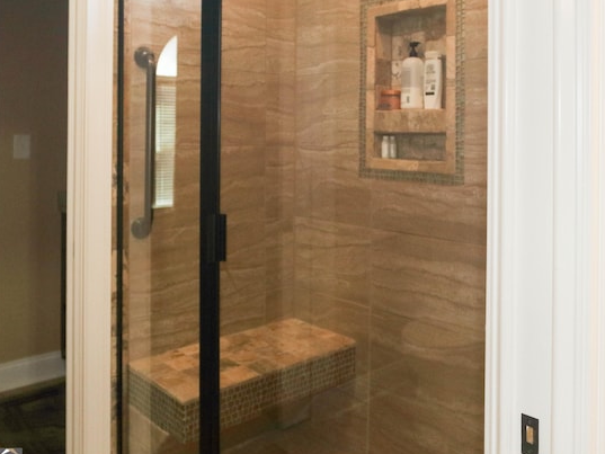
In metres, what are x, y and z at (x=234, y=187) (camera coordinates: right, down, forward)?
(-0.20, -0.12, 1.85)

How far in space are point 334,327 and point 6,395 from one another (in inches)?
70.0

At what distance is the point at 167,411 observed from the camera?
173 cm

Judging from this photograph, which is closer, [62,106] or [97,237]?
[97,237]

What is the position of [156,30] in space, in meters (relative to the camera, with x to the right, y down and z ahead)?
(-0.39, -0.53, 1.67)

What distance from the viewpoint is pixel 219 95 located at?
5.82 feet

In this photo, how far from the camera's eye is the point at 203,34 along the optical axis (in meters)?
1.72

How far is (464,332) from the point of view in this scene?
5.51 ft

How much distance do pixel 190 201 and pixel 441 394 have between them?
910mm

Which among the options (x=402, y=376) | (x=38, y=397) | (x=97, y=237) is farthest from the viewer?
(x=38, y=397)

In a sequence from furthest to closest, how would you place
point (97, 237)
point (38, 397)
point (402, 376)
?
point (38, 397) > point (402, 376) > point (97, 237)

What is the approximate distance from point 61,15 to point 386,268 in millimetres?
2210

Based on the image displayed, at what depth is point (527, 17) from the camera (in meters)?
0.72

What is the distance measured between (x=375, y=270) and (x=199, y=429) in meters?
0.73

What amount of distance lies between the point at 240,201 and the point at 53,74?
1697 millimetres

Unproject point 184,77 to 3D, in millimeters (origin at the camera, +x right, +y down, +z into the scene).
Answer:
(-328, -416, 1716)

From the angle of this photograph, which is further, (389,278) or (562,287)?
(389,278)

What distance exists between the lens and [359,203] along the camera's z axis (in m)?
2.04

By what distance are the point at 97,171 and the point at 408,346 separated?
3.46 feet

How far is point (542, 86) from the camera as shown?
71cm

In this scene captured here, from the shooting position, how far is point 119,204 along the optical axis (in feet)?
5.18

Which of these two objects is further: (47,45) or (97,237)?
(47,45)

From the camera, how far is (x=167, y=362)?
1737 millimetres
